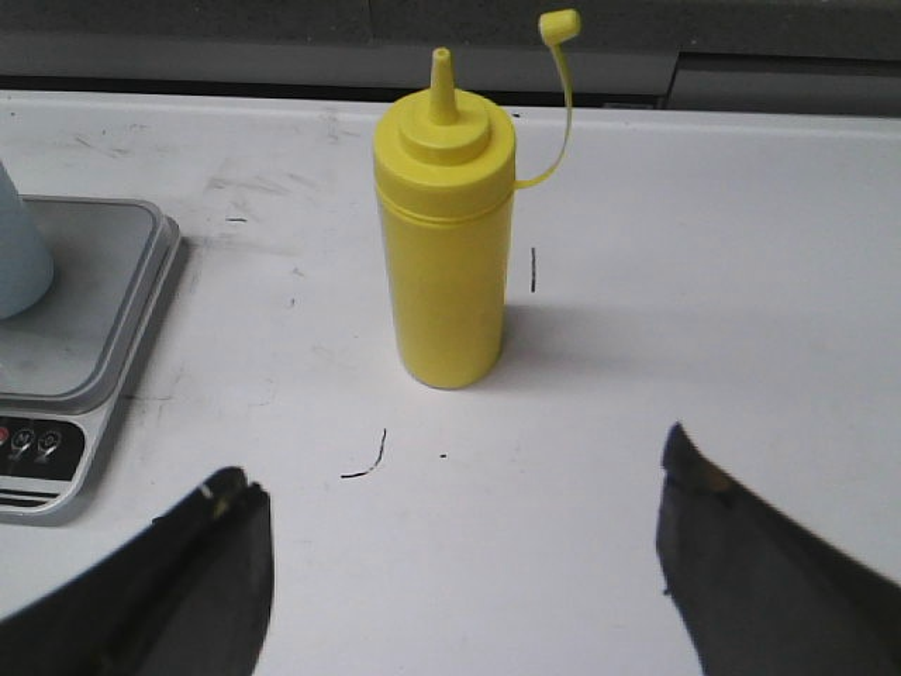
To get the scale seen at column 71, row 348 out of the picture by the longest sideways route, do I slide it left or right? Right
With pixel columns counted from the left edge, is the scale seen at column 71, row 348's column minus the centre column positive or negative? Negative
